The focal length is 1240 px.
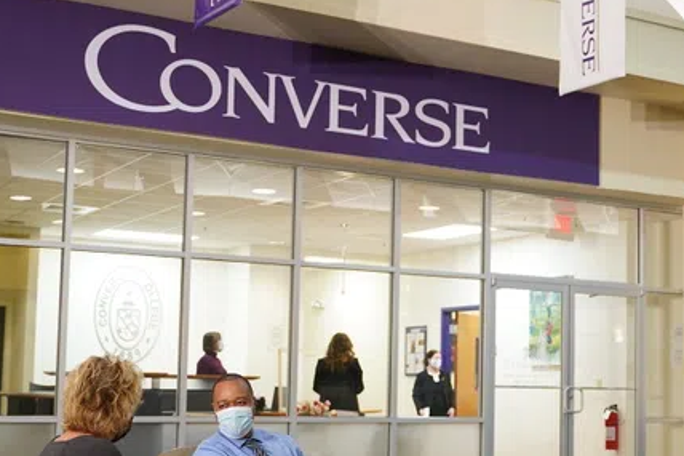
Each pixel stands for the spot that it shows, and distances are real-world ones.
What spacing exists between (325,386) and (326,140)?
1.99m

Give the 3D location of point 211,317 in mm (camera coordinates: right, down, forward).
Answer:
(-1005, 693, 9600)

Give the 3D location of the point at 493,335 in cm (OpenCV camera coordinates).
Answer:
(134, 95, 1087)

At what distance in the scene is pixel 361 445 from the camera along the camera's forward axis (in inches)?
396

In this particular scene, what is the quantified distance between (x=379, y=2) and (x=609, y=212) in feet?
12.0

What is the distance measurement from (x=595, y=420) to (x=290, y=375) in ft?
10.5

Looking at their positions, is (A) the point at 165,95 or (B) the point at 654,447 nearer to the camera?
(A) the point at 165,95

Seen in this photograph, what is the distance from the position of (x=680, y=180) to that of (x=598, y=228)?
3.01 feet

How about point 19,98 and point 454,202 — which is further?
point 454,202

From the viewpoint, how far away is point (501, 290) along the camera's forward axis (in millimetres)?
10992

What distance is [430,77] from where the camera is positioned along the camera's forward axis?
34.3 ft

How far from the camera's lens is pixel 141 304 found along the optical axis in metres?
9.34

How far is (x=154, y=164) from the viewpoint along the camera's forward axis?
31.4 ft

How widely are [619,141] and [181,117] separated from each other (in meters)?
4.32

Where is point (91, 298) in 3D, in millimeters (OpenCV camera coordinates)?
(-1828, 518, 9155)

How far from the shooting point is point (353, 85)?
1003 cm

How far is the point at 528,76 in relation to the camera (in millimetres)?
10746

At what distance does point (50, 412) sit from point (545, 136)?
4890mm

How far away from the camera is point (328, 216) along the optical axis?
402 inches

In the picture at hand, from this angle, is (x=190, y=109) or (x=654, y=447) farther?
(x=654, y=447)

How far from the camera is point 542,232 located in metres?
11.3
